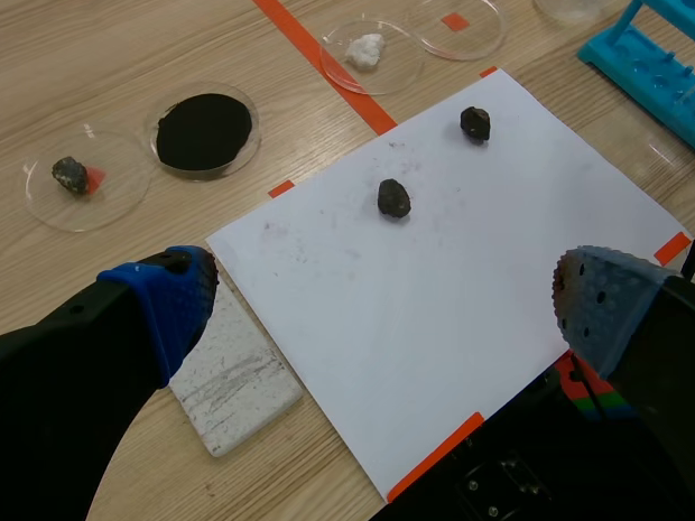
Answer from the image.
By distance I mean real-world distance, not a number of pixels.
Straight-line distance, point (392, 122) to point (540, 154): 12.1 cm.
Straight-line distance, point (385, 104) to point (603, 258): 30.7 cm.
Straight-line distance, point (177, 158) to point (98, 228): 7.7 cm.
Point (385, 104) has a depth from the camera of 36.9 cm.
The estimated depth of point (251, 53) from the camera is 38.9 cm.
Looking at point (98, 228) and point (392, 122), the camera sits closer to point (98, 228).
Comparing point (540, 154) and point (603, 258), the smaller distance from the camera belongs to point (603, 258).
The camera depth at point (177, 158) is 33.6 cm.
